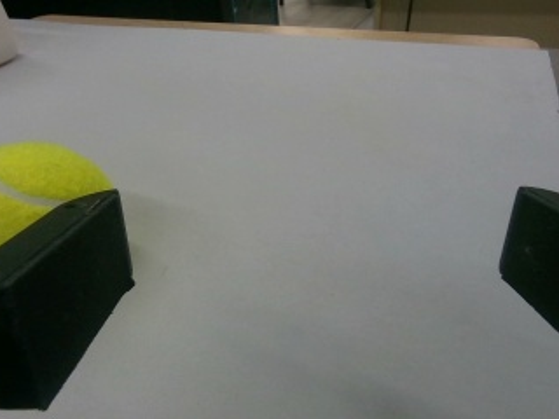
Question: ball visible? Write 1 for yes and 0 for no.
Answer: 1

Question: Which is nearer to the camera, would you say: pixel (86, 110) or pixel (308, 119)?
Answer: pixel (308, 119)

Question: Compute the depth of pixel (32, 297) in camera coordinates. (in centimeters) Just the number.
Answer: 6.1

